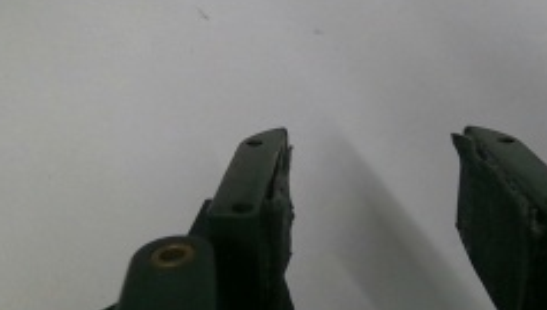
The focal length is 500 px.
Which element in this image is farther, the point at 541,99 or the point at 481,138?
the point at 541,99

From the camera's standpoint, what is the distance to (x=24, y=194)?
149 mm

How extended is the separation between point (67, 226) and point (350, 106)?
8.5cm

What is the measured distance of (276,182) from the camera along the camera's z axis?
3.28 inches

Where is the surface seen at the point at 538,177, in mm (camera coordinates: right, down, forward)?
(40, 4, 72)

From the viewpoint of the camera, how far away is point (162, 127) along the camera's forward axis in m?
0.148

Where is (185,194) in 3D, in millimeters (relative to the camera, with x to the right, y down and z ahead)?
(-24, 11, 144)

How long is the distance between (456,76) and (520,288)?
0.275 ft

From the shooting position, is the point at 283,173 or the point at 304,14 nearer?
the point at 283,173

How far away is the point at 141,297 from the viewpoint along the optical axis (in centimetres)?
6.3

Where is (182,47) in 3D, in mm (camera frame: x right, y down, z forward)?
(-26, -32, 151)

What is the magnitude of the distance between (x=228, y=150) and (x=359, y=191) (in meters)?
0.039

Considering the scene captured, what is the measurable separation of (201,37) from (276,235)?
9.0 centimetres

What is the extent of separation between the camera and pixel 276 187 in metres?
0.082

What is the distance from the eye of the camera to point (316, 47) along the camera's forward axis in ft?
0.479

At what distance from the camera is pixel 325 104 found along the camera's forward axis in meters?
0.143

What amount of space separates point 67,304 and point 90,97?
58 millimetres

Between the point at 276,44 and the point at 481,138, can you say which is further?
the point at 276,44

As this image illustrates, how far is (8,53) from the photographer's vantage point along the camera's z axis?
0.157 m

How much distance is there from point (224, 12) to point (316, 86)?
0.036 m

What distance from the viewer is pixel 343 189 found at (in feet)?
0.456
